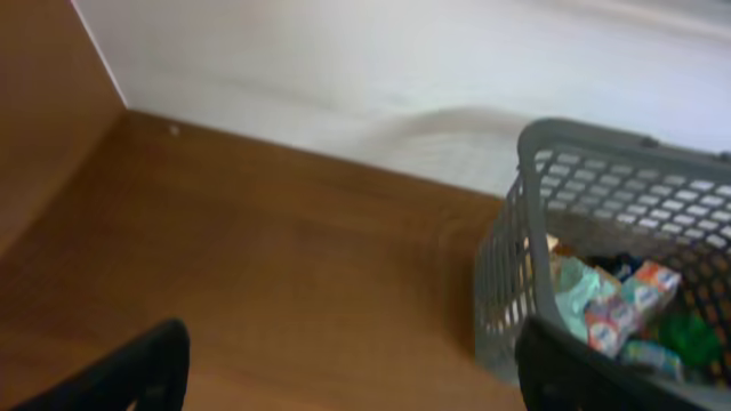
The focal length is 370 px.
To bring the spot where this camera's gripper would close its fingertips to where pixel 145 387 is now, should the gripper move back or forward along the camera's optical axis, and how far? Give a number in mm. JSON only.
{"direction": "back", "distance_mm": 19}

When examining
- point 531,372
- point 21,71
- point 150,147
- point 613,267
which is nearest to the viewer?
point 531,372

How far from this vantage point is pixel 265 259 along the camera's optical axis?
0.602 metres

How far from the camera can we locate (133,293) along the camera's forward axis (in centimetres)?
54.5

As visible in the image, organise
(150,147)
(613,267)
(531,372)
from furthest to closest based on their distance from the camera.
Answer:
(150,147)
(613,267)
(531,372)

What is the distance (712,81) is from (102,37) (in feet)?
2.953

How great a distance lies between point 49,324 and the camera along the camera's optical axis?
508 millimetres

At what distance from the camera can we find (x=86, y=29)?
59.1 centimetres

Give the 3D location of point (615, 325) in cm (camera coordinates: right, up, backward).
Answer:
(34.2, -16.5, -50.5)

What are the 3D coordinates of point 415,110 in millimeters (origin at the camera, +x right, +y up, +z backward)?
(80, 157, -605)

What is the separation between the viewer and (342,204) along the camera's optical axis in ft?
2.232

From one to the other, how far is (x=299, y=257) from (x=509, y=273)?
332mm

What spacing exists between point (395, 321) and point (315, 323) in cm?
12.3

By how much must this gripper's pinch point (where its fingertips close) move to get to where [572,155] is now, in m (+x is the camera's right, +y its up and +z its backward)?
(0.268, 0.099, -0.381)

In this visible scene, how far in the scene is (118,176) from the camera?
25.65 inches

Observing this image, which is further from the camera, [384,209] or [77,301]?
[384,209]

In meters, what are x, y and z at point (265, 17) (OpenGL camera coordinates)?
(-0.144, 0.269, -0.525)

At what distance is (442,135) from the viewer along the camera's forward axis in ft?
2.090

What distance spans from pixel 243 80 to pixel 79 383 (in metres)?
0.630

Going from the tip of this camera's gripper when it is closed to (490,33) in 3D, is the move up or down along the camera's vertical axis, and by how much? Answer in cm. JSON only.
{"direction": "up", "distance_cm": 26.0}

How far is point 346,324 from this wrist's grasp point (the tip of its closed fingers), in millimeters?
489

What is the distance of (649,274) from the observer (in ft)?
1.836

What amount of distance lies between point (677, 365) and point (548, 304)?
0.327 meters

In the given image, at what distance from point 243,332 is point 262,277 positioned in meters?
0.086

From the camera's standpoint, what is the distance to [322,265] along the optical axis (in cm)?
61.0

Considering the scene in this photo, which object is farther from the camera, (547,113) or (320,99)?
(320,99)
